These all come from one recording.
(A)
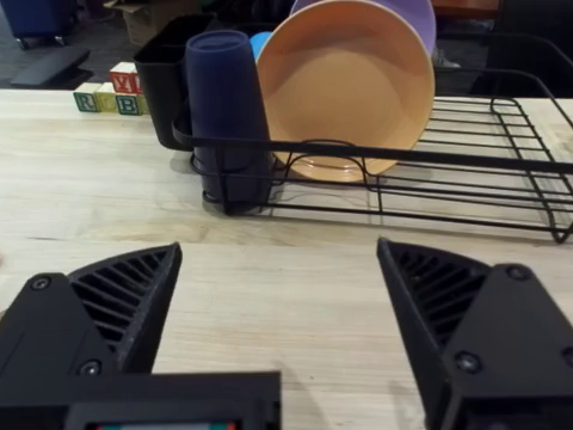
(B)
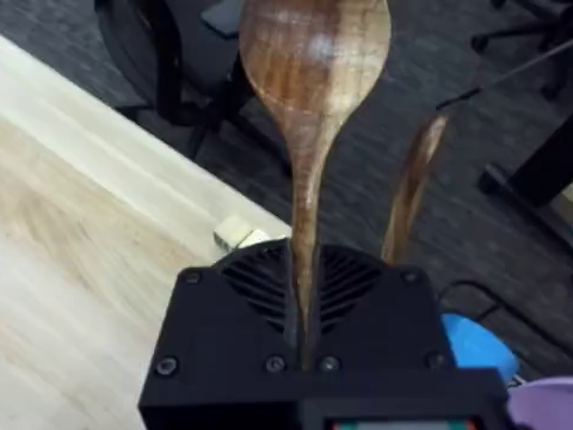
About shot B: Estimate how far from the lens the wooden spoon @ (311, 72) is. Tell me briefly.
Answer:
7.5 inches or so.
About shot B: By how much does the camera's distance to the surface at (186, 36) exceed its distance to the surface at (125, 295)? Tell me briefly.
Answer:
27.8 inches behind.
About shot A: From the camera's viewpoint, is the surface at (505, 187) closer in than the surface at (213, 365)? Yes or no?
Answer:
no
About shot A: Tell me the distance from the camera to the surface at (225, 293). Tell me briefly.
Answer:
Estimated at 14.1 inches.
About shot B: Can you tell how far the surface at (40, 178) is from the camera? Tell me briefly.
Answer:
Close to 19.2 inches.
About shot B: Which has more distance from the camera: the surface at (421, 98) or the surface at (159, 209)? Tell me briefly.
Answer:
It's the surface at (421, 98).
